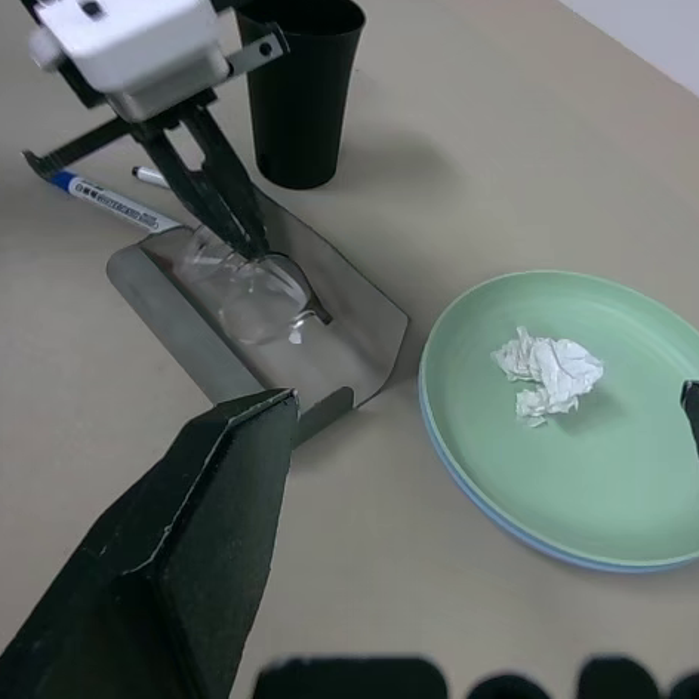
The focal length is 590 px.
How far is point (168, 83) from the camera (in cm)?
20.1
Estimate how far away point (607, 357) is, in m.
0.363
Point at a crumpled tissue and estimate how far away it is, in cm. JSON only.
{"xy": [550, 370], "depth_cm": 31.6}
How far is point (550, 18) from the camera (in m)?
0.730
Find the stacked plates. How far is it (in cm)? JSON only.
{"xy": [622, 477], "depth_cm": 31.0}
